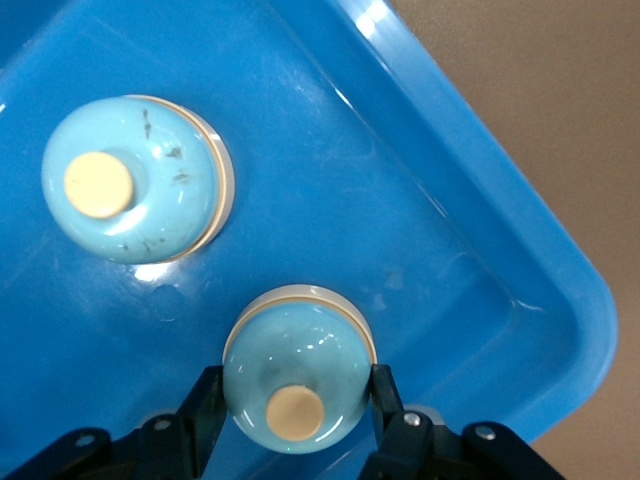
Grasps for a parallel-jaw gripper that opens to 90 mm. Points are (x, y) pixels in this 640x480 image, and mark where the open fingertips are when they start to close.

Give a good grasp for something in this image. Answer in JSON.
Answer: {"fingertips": [[143, 71], [161, 286]]}

